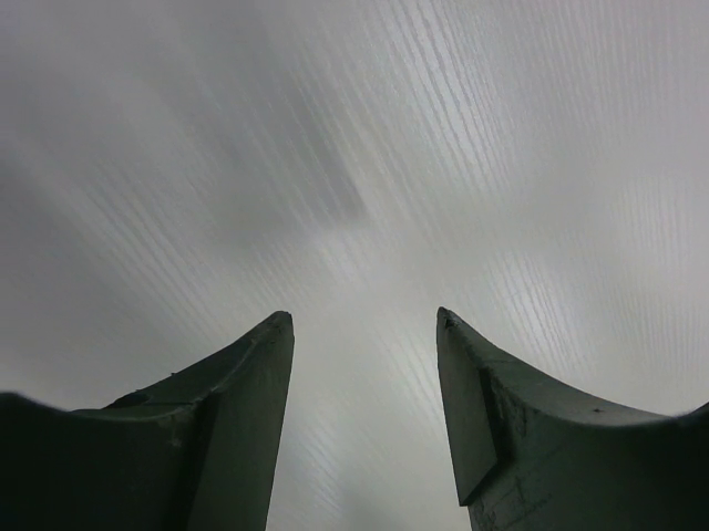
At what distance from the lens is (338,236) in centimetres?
18.7

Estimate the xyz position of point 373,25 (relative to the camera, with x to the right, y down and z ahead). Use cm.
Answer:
(0.5, -8.7, 15.5)

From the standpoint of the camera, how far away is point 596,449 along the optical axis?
47mm

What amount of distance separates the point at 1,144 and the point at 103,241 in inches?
1.66

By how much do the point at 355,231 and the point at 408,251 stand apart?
2.8cm

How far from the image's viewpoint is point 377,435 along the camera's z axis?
0.25 metres

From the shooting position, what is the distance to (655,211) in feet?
0.78

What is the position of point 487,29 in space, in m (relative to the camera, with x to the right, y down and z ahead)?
(0.050, -0.093, 0.167)

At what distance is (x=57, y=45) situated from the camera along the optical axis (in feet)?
0.43

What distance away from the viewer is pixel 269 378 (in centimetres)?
11.4

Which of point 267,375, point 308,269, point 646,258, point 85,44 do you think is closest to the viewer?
point 267,375

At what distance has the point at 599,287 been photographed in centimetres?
24.9

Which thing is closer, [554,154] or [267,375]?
[267,375]

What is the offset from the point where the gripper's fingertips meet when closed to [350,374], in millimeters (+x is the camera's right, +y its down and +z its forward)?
(-6, 37, 73)

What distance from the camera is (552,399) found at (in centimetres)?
7.4

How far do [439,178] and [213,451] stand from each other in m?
0.15

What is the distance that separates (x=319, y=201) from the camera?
0.583ft

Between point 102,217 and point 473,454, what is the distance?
0.15 meters

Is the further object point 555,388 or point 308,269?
point 308,269

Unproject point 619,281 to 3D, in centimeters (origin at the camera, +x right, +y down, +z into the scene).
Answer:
(15.2, 0.9, 25.2)

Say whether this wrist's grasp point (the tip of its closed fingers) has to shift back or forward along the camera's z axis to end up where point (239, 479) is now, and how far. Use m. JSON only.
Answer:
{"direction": "back", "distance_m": 0.061}

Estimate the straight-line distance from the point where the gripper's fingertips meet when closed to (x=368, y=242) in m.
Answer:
0.05

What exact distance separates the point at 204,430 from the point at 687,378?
1.227ft

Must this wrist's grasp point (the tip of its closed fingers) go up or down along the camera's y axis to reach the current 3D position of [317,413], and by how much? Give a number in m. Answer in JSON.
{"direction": "down", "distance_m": 0.058}

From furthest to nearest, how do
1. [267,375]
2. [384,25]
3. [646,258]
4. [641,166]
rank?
[646,258]
[641,166]
[384,25]
[267,375]

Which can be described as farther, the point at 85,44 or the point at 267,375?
the point at 85,44

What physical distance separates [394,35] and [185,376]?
0.451 feet
